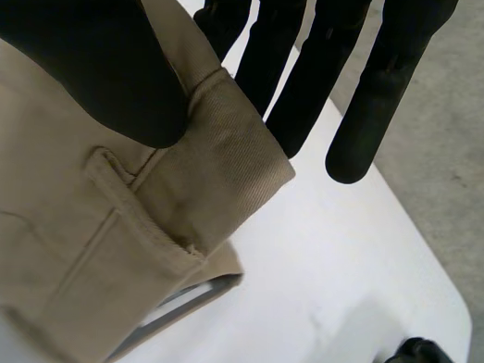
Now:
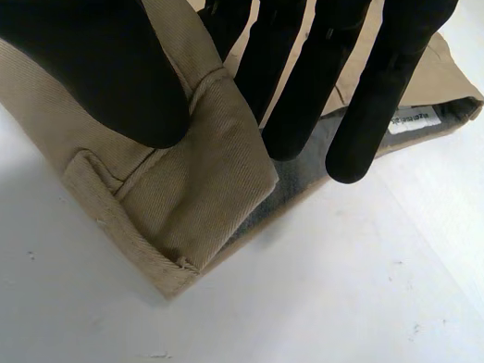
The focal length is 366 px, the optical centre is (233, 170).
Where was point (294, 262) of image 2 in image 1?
out of view
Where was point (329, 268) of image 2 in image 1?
out of view
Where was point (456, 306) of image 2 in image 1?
out of view
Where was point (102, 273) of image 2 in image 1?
out of view
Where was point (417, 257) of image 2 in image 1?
out of view
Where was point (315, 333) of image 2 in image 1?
out of view
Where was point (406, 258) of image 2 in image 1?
out of view
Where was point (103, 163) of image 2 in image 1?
moved
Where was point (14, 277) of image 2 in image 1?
out of view
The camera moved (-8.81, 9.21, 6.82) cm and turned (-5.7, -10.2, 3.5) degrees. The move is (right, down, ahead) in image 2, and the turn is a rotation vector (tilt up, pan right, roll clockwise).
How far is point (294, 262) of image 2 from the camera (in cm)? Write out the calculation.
Same point in image 1: out of view, so can't triangulate
Depth ≈ 16.9 cm
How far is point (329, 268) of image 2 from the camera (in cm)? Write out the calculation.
Same point in image 1: out of view, so can't triangulate
Depth ≈ 17.7 cm
